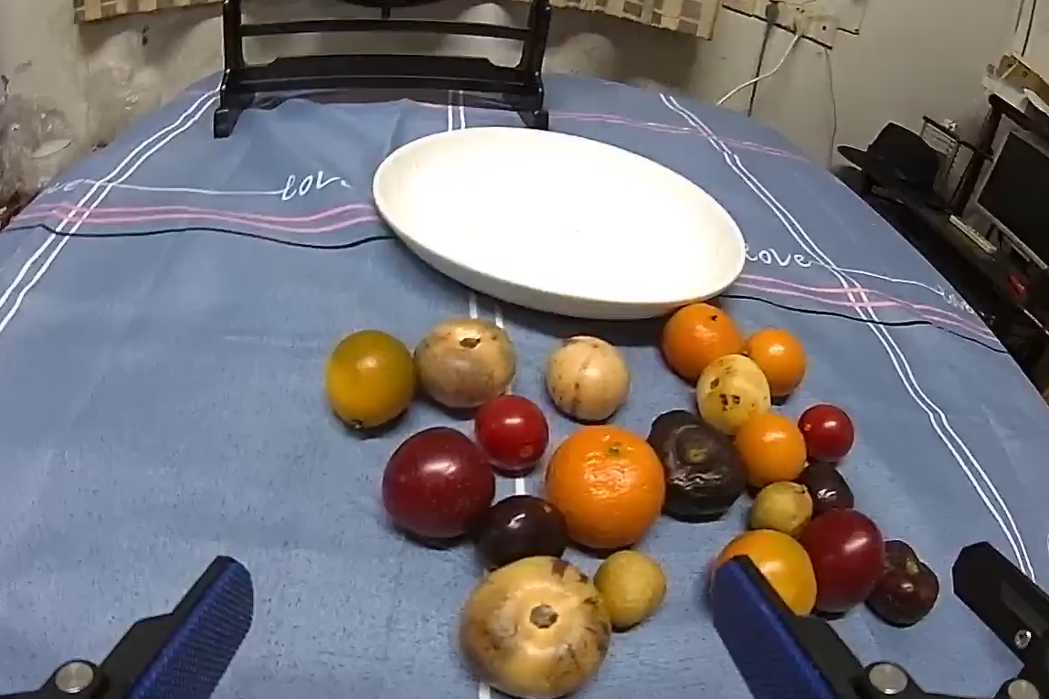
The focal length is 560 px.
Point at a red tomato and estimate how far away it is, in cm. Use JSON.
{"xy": [513, 431], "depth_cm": 21.6}
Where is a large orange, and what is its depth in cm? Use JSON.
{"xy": [604, 476], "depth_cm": 19.1}
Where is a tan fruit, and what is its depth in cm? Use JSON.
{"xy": [533, 625], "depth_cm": 15.3}
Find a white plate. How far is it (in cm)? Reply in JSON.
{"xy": [543, 221], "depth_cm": 38.1}
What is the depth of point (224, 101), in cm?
48.3
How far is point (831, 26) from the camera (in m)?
0.978
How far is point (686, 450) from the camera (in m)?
0.218
